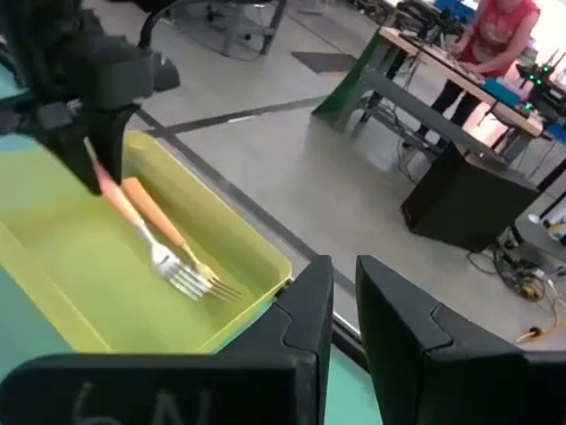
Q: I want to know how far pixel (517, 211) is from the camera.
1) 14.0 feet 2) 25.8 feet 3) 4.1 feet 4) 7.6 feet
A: 4) 7.6 feet
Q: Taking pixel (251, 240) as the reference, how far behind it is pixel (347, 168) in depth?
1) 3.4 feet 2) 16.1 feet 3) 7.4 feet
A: 3) 7.4 feet
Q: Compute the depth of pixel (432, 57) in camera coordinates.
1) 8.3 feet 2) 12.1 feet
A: 1) 8.3 feet
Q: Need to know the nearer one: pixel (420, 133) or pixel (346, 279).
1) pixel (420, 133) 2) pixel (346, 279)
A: 2) pixel (346, 279)
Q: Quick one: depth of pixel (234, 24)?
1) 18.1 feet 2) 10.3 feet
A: 2) 10.3 feet
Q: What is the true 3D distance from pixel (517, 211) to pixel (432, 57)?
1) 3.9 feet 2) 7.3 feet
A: 1) 3.9 feet
